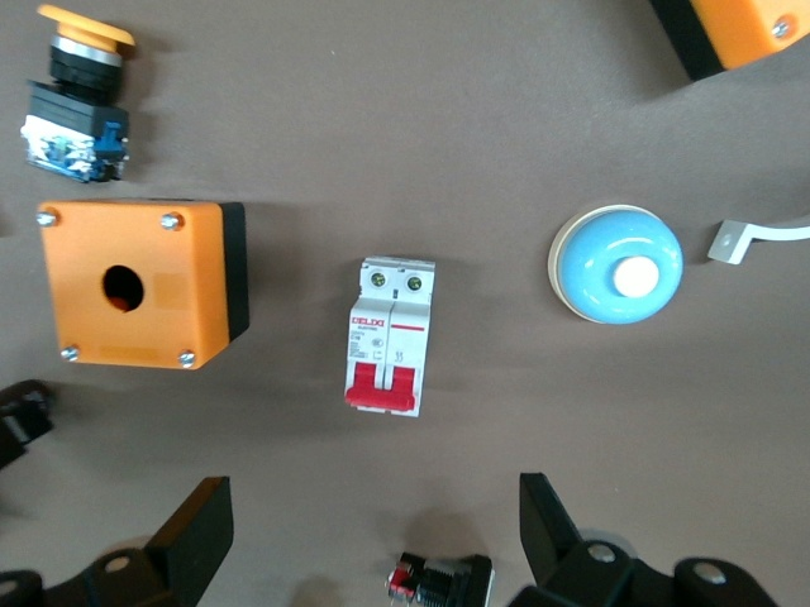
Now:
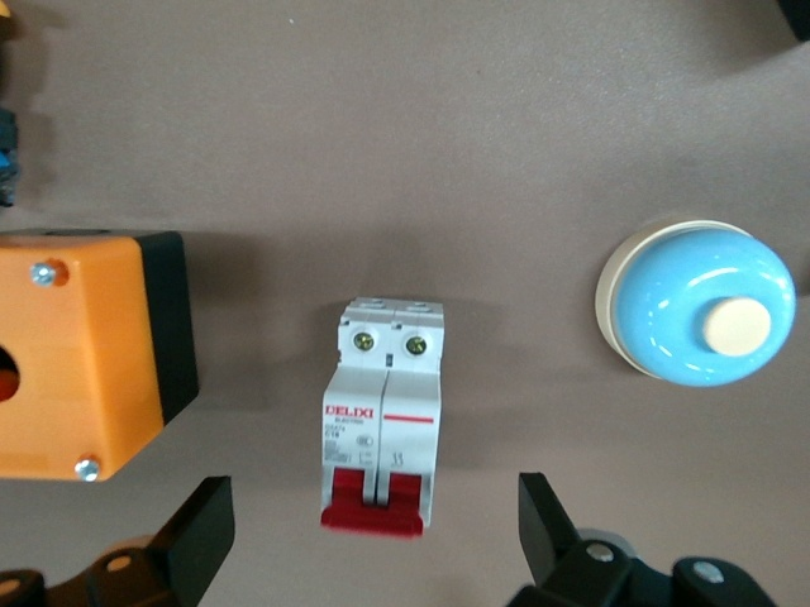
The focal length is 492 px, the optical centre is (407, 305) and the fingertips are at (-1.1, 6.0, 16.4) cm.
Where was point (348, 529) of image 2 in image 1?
[363, 401]
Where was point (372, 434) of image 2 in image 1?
[382, 338]
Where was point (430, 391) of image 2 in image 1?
[423, 312]
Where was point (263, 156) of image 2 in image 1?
[307, 149]
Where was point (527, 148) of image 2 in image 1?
[499, 149]
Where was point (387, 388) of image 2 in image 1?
[394, 309]
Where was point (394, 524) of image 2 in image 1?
[395, 399]
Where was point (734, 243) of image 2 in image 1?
[640, 220]
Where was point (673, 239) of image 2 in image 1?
[601, 217]
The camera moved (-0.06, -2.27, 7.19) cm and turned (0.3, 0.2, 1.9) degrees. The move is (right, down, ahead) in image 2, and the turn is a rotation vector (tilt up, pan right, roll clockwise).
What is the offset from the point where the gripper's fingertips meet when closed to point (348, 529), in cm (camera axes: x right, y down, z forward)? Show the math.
Match in image 1: (363, 401)
Lens distortion: small
Without the rotation = (363, 401) rotated by (-0.3, -0.2, -1.9) degrees = (364, 405)
Disparity in y = 405 − 529 = -124 px
Pixels from centre = 405 − 305 = 100 px
Depth = (focal length × move down − pixels from centre × move ahead) ÷ disparity = (492 × (-2.27) − 100 × 7.19) ÷ (-124) = (-1116.84 − 719) ÷ (-124) = -1835.84 ÷ (-124) = 14.8 cm
Right of the camera = (x − centre x) × depth ÷ focal length = (348 − 407) × 14.8 ÷ 492 = -1.8 cm
Down from the camera = (y − centre y) × depth ÷ focal length = (529 − 305) × 14.8 ÷ 492 = 6.7 cm
Offset = (right, down, depth) − fingertips = (-1.8, 6.7, 14.8) − (-1.1, 6.0, 16.4) = (-0.7, 0.7, -1.6) cm
Is that point where the fingertips would close? yes
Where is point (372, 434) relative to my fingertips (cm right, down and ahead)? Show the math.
Match in image 1: (382, 338)
Lens distortion: small
Without the rotation = (382, 338) rotated by (-0.3, -0.2, -1.9) degrees = (381, 341)
Disparity in y = 341 − 434 = -93 px
Pixels from centre = 341 − 305 = 36 px
Depth = (focal length × move down − pixels from centre × move ahead) ÷ disparity = (492 × (-2.27) − 36 × 7.19) ÷ (-93) = (-1116.84 − 258.84) ÷ (-93) = -1375.68 ÷ (-93) = 14.8 cm
Right of the camera = (x − centre x) × depth ÷ focal length = (372 − 407) × 14.8 ÷ 492 = -1.1 cm
Down from the camera = (y − centre y) × depth ÷ focal length = (434 − 305) × 14.8 ÷ 492 = 3.9 cm
Offset = (right, down, depth) − fingertips = (-1.1, 3.9, 14.8) − (-1.1, 6.0, 16.4) = (0.0, -2.1, -1.6) cm
Is that point where the fingertips would close? no
